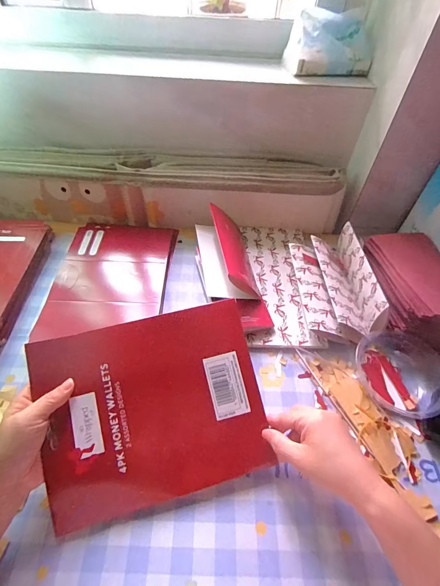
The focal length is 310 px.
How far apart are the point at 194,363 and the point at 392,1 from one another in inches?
24.09

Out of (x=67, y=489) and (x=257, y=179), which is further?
(x=257, y=179)

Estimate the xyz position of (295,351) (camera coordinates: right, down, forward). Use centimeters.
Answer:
(10.9, 8.5, 44.6)

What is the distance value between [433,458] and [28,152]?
0.769 meters

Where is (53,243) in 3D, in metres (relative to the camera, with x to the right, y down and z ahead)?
(-0.310, -0.092, 0.574)

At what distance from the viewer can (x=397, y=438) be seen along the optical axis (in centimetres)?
37.6

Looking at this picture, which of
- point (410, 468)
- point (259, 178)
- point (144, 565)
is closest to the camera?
point (144, 565)

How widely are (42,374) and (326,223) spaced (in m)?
0.533

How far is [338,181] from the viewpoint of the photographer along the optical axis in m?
0.534

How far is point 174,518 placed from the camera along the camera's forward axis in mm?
324

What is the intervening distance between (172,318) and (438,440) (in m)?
0.358

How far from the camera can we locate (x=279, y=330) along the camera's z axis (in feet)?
1.519

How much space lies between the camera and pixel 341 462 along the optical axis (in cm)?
28.0

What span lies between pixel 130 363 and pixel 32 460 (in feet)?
0.408

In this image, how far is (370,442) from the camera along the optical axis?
0.369m

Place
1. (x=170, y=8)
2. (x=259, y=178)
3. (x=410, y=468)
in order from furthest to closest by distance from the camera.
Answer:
(x=170, y=8), (x=259, y=178), (x=410, y=468)

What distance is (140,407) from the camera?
338mm

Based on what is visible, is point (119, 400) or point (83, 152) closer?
point (119, 400)

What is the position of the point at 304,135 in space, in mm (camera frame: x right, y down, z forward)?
(241, -447, 878)

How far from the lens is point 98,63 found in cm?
55.5

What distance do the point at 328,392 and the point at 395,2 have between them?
1.905 feet

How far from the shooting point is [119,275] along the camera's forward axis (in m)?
0.543

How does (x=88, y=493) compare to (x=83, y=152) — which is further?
(x=83, y=152)
